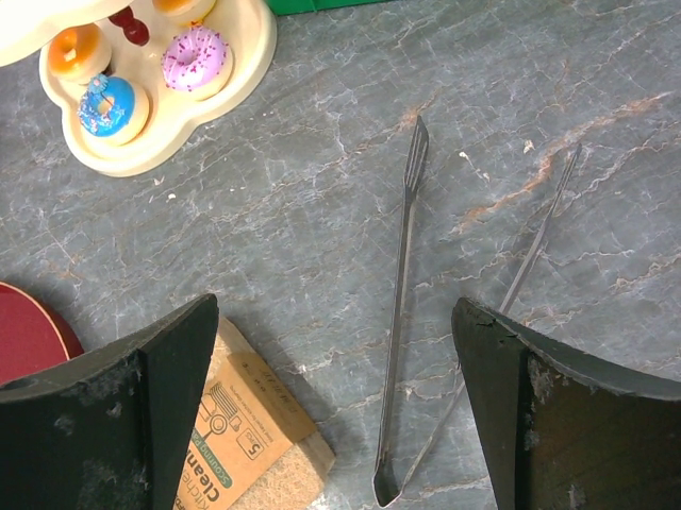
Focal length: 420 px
[request] Once the photo is flipped top to bottom, which side of the frame holds the blue donut located at (108, 103), left or right?
(A) right (B) left
[reply] (B) left
[request] The purple donut located at (195, 57) lands on which side, left or right, if the image is flipped side-to-side?
(A) left (B) right
[reply] (B) right
[request] If you guide a person facing the camera toward the blue donut located at (108, 103) by clock directions, with 12 straight ahead, is it closer to 9 o'clock or 3 o'clock?
(A) 9 o'clock (B) 3 o'clock
[reply] (B) 3 o'clock
[request] If the red plate located at (38, 340) were knocked straight sideways toward the farther of the photo's left and right edges, which edge would it head for, right or left?
(A) right (B) left
[reply] (A) right
